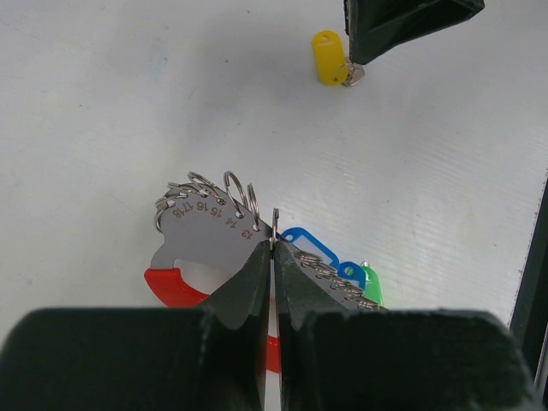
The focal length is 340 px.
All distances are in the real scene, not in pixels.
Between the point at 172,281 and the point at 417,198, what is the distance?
17.1 cm

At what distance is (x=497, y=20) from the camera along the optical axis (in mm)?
269

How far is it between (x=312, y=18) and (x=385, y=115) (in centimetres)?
9.9

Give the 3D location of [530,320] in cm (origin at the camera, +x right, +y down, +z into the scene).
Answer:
(17.0, 7.3, 22.2)

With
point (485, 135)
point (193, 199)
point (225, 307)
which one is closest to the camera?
point (225, 307)

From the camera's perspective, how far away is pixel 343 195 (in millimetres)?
235

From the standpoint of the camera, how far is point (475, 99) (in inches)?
9.99

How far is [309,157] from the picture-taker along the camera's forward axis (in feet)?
0.788

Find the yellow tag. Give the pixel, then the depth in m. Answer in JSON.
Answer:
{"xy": [327, 59], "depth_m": 0.252}

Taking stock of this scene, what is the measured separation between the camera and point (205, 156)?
23.8cm

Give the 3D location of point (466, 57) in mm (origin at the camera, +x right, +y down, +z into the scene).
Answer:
(150, -120, 261)

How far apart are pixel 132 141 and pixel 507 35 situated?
30.4 centimetres

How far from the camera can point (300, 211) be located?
0.231 meters

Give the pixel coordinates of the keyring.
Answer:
[274,223]

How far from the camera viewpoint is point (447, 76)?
257 mm

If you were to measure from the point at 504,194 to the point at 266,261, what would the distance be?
0.207 metres

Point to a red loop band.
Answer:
(175, 286)

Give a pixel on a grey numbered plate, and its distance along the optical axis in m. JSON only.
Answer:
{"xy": [205, 233], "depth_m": 0.166}

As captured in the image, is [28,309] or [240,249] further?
[28,309]

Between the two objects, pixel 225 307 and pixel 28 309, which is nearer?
pixel 225 307

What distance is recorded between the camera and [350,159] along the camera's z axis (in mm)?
241
